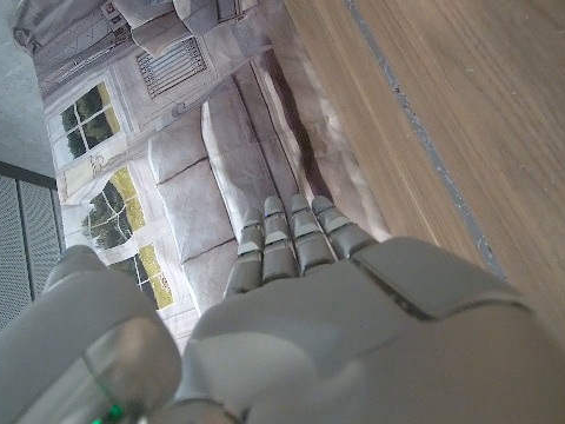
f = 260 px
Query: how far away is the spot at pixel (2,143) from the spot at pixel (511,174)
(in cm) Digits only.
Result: 182.8
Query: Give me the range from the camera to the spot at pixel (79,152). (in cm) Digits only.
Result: 73.3
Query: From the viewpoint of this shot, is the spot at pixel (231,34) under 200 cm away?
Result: Yes
